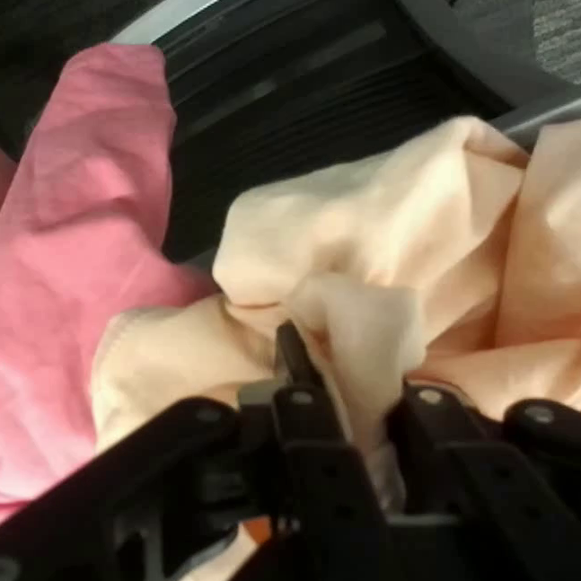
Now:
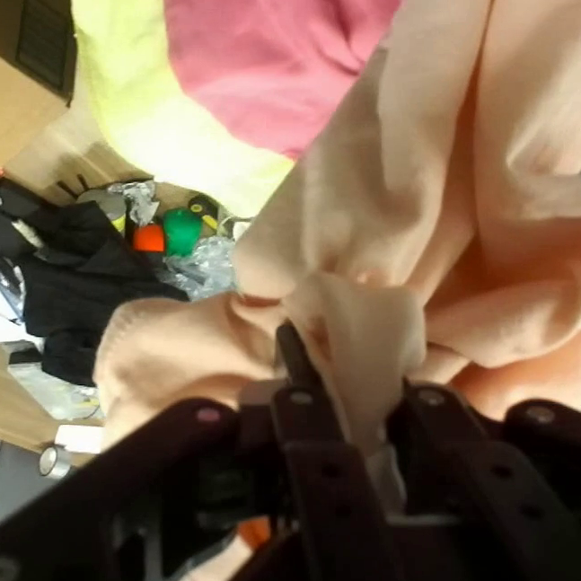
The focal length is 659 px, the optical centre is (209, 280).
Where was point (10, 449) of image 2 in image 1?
out of view
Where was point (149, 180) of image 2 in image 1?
out of view
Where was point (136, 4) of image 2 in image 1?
out of view
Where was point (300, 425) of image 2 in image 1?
on the gripper
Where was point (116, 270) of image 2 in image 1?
out of view
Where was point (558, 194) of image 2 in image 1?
moved
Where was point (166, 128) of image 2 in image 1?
out of view
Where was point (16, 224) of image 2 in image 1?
out of view
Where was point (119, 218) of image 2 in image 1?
out of view
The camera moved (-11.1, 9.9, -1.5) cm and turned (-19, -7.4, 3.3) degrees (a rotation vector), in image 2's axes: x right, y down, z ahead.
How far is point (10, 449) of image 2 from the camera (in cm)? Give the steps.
Match in image 1: out of view, so can't triangulate
Depth by eye ≈ 196.0 cm
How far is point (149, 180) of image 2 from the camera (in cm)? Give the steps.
Match in image 1: out of view, so can't triangulate
Depth by eye ≈ 93.0 cm
